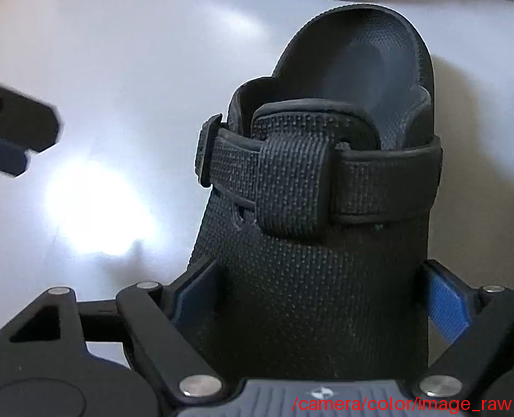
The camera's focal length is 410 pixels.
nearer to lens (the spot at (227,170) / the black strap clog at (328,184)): the black strap clog at (328,184)
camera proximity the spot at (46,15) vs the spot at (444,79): the spot at (444,79)
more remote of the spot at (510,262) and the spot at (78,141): the spot at (78,141)
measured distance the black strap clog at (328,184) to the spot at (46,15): 20.1 inches
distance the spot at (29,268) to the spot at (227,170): 8.7 inches
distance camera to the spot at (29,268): 10.7 inches
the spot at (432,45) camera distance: 9.8 inches
